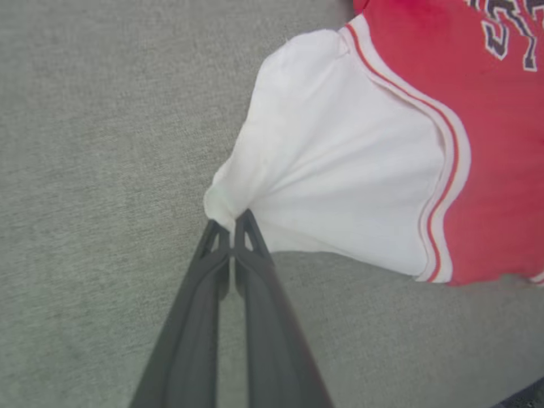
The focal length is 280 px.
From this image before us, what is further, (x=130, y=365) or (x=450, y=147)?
(x=450, y=147)

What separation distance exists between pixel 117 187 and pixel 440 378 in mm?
204

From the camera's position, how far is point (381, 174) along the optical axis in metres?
0.156

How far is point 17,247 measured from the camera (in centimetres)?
12.1

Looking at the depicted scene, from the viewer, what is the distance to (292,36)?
0.552ft

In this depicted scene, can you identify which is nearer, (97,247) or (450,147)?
(97,247)

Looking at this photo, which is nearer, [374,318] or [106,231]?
[106,231]

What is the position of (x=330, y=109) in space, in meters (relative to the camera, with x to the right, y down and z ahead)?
(0.031, -0.052, 0.153)

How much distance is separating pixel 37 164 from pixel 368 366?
0.670 ft

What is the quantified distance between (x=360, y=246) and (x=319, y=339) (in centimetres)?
5.3

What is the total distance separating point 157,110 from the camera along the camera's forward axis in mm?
145

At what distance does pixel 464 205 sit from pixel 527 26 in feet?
0.526

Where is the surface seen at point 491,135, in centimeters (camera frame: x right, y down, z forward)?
(13.3, -4.2, 17.7)

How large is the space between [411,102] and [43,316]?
0.749 ft

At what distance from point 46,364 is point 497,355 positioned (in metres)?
0.244

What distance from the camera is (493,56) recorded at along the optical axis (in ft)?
0.636

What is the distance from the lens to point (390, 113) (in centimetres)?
16.4

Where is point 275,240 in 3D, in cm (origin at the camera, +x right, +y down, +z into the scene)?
(0.1, 1.9, 14.3)

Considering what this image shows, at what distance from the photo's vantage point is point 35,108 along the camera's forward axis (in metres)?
0.134

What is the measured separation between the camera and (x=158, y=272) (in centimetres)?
13.3

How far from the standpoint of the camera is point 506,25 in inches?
7.99
